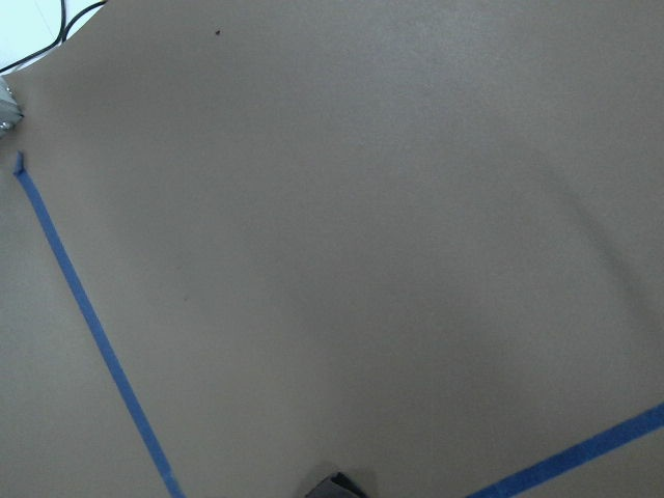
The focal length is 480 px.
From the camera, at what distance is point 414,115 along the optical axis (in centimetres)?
27.6

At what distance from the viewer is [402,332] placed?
0.27m

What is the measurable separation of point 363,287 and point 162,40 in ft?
0.72

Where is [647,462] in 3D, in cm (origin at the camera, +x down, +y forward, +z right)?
(10.6, 23.4, 15.5)

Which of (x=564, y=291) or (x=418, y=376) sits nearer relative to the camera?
(x=564, y=291)

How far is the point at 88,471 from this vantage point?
339 mm

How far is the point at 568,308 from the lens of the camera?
248mm

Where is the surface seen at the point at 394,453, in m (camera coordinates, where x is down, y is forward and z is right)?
(0.118, 0.273, 0.035)

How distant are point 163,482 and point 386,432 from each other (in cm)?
15.9

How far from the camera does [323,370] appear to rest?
28.8cm

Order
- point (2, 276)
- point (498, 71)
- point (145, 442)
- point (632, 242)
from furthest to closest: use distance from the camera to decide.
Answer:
point (2, 276), point (145, 442), point (498, 71), point (632, 242)

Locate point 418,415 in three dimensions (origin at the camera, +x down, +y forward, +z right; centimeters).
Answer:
(9.4, 27.0, 4.8)

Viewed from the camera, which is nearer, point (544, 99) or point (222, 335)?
point (544, 99)

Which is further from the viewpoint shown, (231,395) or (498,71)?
(231,395)

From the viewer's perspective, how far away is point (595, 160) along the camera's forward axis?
0.810ft

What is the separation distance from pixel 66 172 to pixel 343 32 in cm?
22.4

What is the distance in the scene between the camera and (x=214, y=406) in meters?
0.31

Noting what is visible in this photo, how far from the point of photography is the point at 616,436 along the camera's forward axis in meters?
0.24

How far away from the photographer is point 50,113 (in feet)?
1.18

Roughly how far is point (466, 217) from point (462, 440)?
0.400 feet

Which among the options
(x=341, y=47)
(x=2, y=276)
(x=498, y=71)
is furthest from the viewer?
(x=2, y=276)

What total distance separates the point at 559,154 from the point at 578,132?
1.4cm

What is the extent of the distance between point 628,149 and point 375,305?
155 millimetres
